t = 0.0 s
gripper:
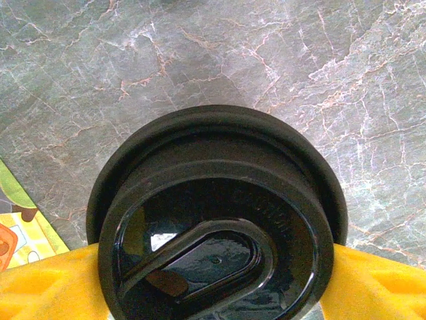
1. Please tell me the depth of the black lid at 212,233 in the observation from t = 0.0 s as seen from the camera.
Roughly 84 mm.
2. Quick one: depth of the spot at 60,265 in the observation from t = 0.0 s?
The camera is 72 mm from the spot at 60,265 in the observation from t = 0.0 s.
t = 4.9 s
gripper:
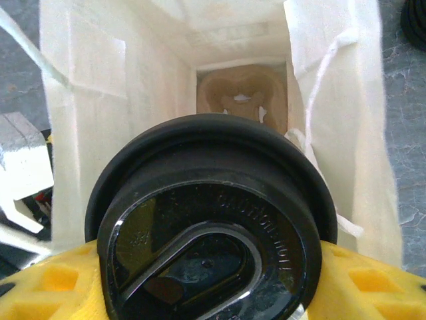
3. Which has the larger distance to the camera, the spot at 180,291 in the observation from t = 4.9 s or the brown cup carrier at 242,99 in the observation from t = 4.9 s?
the brown cup carrier at 242,99 in the observation from t = 4.9 s
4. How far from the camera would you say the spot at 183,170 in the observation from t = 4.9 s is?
71 mm from the camera.
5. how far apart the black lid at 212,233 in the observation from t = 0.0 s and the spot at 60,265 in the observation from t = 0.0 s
Somewhere around 45 mm.
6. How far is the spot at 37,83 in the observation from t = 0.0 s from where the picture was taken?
Roughly 175 mm.
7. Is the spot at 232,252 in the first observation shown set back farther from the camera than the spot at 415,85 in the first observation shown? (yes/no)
No
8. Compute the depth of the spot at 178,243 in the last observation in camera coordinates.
About 79 mm.
